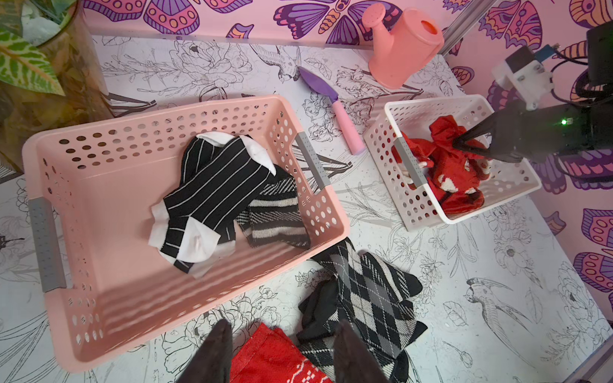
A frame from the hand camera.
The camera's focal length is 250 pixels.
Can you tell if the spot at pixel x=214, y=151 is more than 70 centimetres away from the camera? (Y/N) N.
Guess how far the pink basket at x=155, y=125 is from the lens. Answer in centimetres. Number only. 28.8
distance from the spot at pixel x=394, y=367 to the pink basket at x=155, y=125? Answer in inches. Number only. 15.9
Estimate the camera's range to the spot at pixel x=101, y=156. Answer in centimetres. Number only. 28.1
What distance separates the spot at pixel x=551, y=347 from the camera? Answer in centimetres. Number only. 48.8
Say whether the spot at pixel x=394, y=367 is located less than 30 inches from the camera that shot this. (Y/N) Y.
